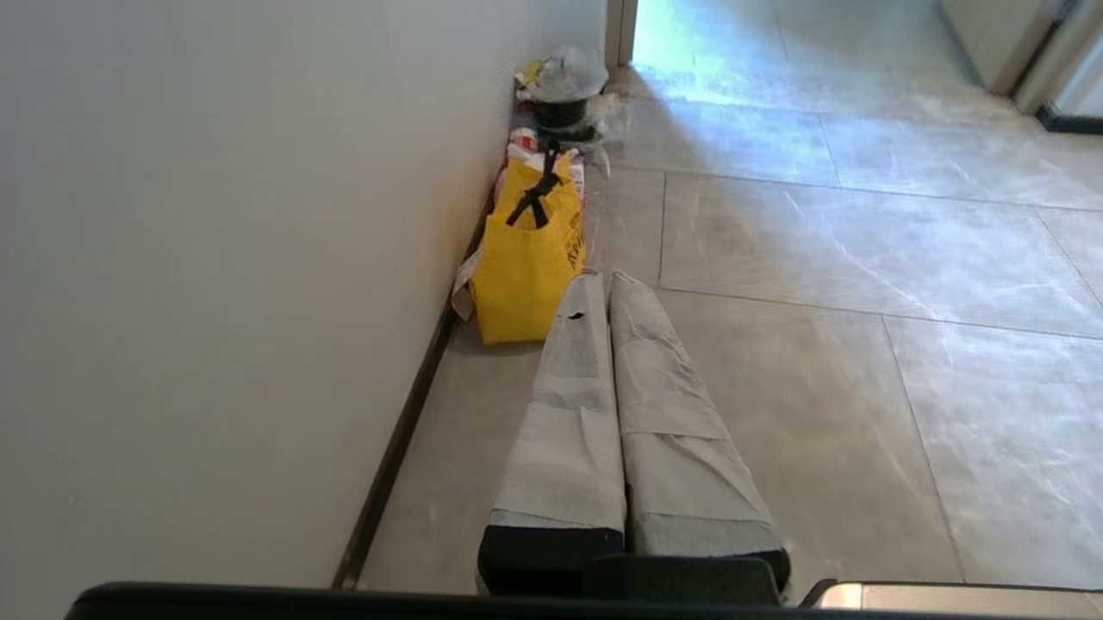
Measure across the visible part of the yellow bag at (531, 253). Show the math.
Actual span ≈ 29.1 cm
Edges: (509, 341), (553, 171)
Apparent span = √((553 − 509)² + (341 − 171)²) = 176 px
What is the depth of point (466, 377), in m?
0.936
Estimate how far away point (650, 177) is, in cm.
134.1
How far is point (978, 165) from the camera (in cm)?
138.0
